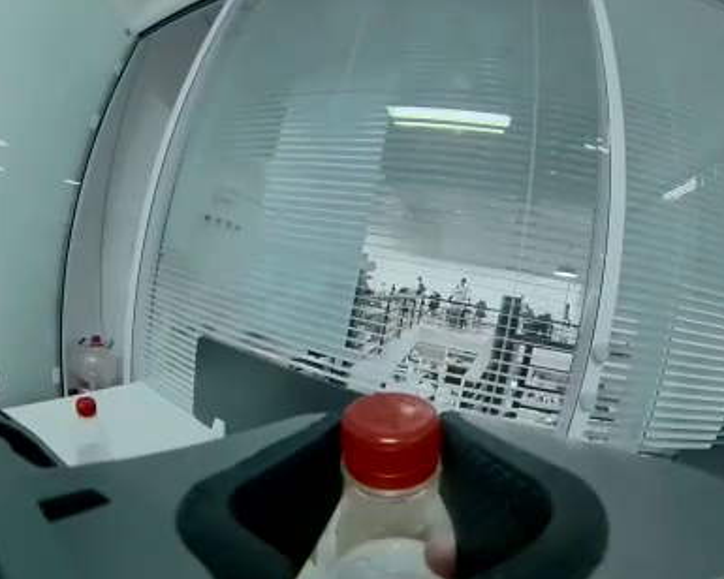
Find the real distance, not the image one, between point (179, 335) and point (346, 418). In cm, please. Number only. 91
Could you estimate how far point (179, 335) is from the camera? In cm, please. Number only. 81
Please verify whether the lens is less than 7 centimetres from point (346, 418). No.
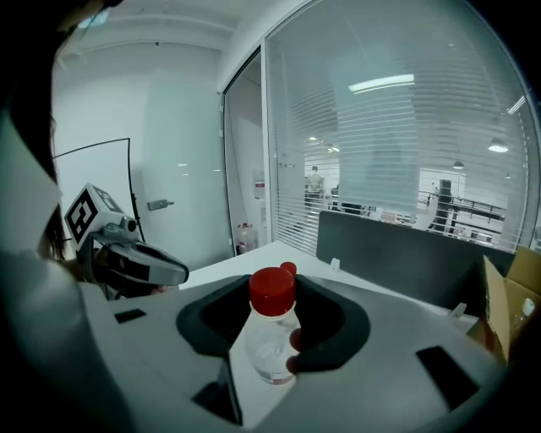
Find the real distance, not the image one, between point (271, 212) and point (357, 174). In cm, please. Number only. 55
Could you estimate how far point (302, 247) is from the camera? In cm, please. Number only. 69
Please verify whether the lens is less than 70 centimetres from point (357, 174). Yes.
